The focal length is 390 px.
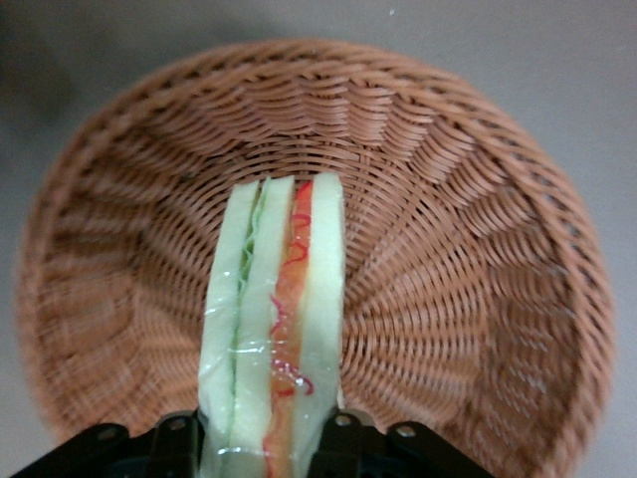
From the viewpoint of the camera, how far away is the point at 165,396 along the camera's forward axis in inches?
9.77

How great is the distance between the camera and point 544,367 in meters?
0.190

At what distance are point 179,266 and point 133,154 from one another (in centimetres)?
7.2

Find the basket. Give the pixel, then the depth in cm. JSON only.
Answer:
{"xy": [448, 199], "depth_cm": 20.0}

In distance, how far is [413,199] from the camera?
0.204m

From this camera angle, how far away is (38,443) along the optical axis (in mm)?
286

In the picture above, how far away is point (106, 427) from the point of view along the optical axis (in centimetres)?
10.8

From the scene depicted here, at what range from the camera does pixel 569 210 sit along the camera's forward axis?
160mm

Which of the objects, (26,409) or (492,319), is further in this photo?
(26,409)

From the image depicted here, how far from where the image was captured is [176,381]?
0.246 meters

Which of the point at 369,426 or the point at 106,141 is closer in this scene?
the point at 369,426

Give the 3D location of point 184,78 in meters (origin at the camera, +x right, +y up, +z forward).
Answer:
(-0.059, 0.071, 0.165)

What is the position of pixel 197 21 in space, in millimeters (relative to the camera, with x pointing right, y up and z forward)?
(-68, 122, 210)

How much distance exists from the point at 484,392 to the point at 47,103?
1.008ft

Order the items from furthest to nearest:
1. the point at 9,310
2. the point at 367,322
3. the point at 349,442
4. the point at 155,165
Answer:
the point at 9,310 → the point at 367,322 → the point at 155,165 → the point at 349,442

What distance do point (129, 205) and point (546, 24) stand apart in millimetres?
237

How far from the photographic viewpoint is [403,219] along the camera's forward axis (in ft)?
0.681

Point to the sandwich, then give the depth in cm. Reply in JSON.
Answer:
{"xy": [274, 340], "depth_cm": 12.7}

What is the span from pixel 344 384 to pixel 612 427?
0.551 ft
